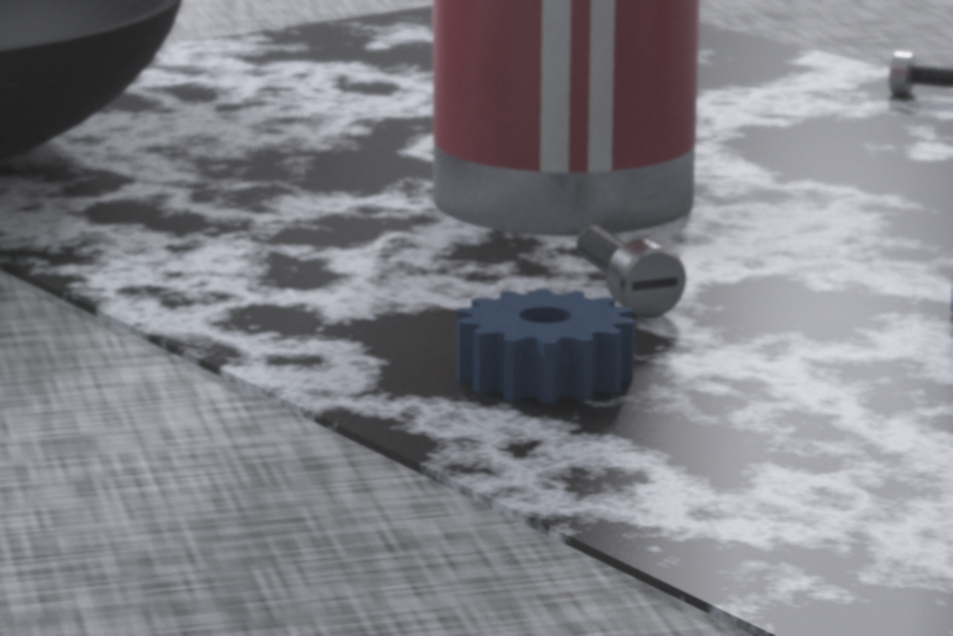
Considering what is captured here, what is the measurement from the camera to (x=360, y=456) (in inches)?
20.19

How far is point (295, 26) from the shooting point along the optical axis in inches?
33.99

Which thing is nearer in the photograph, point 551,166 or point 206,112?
point 551,166

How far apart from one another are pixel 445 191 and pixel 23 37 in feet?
0.536

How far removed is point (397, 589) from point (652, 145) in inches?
8.41

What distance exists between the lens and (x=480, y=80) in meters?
0.641

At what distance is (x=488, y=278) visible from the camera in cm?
61.2

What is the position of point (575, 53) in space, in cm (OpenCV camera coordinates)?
(2.2, -5.9, 63.1)

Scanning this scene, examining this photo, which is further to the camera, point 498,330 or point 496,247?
point 496,247

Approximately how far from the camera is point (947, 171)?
0.701 m

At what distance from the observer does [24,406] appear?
538mm

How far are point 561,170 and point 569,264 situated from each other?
2.7cm

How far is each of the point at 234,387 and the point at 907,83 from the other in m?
0.292

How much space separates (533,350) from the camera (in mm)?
536

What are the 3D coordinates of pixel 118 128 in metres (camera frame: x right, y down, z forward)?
(-0.094, -0.050, 0.740)

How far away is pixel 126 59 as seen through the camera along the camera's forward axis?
677 millimetres

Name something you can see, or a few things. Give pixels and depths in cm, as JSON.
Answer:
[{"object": "gear", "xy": [545, 345], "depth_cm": 53.2}]

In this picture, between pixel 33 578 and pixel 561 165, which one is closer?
pixel 33 578
